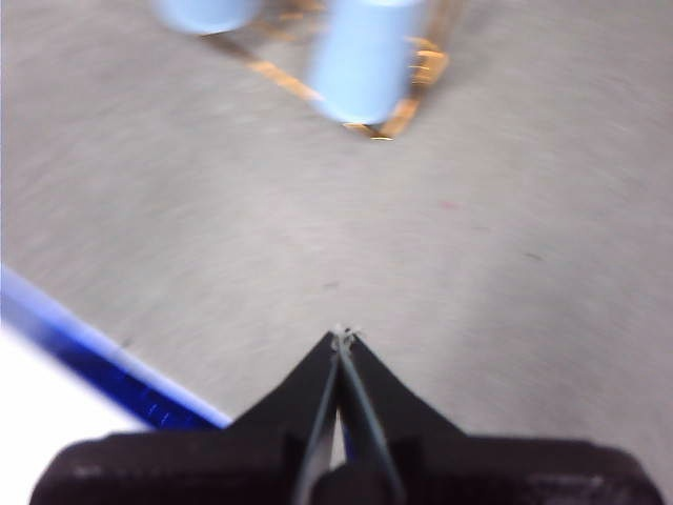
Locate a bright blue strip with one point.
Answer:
(94, 363)

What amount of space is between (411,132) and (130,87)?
0.868 feet

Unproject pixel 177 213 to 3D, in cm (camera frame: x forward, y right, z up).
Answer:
(40.1, -14.2, 3.2)

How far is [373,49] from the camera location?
341mm

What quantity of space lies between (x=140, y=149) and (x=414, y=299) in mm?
272

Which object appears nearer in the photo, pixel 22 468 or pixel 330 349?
pixel 330 349

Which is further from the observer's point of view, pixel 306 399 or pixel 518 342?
pixel 518 342

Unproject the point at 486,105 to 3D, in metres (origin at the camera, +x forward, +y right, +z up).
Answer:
(0.487, 0.145, 0.149)

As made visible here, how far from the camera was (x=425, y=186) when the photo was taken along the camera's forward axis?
0.444 metres

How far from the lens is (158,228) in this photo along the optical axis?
394mm

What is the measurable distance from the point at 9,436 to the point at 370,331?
267mm

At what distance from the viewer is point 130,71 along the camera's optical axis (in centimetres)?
44.3

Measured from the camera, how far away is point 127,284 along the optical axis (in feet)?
1.228

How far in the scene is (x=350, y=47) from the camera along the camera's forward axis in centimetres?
33.3

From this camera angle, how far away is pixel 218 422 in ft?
1.145

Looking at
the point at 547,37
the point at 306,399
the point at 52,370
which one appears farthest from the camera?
the point at 547,37

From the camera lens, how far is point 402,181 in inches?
17.43

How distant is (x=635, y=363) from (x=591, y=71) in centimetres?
31.6
